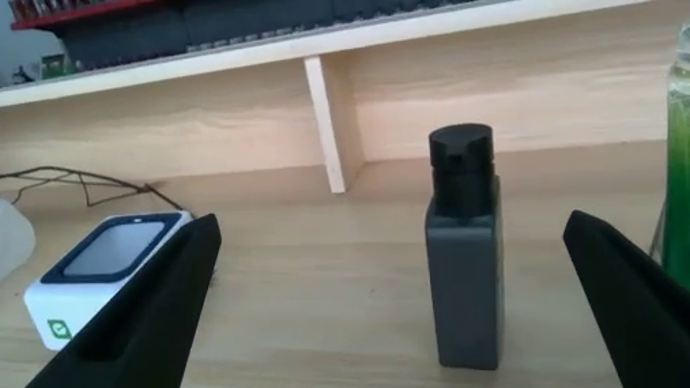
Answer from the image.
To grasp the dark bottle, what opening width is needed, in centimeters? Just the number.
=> 3.5
